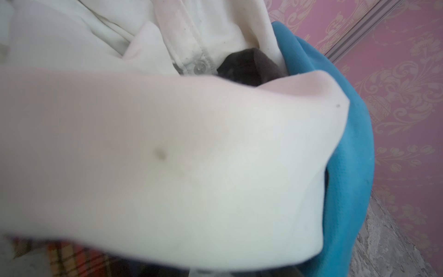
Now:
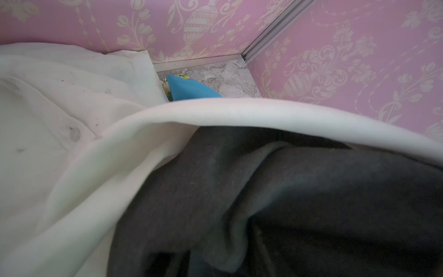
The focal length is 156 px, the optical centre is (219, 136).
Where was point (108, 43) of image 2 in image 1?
hidden
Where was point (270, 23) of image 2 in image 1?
[324, 54]
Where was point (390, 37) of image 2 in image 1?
out of view
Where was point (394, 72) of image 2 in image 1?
out of view
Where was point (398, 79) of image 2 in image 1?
out of view
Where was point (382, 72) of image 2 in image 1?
out of view
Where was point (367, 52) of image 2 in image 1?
out of view
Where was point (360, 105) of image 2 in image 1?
out of view
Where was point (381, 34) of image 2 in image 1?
out of view
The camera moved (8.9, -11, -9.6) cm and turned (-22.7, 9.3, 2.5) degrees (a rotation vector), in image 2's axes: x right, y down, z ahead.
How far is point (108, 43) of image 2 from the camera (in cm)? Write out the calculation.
In image 1: hidden, so can't triangulate
Estimated depth ≈ 27.5 cm
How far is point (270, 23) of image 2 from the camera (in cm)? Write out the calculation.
In image 1: (324, 54)
Lens distortion: small, but non-square pixels can throw off triangulation
Estimated depth ≈ 53.6 cm
